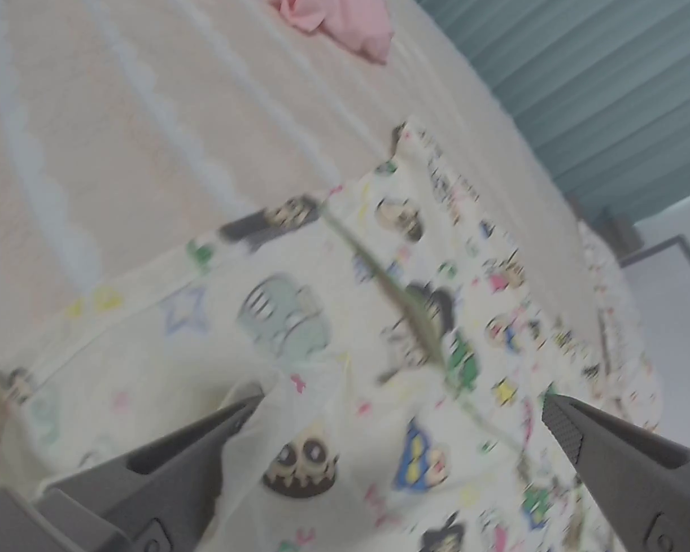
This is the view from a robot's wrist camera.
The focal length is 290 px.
Looking through the camera, the point at column 363, row 350 is about 17 centimeters away.
The depth of the point at column 610, row 203 is 117 centimeters.
The z-distance from the camera to the point at column 245, row 290 is 14 centimeters.
The distance from the camera to the point at column 230, row 423 comes out to 8 centimeters.
The scene depth at the point at column 359, row 286 is 18 centimeters.
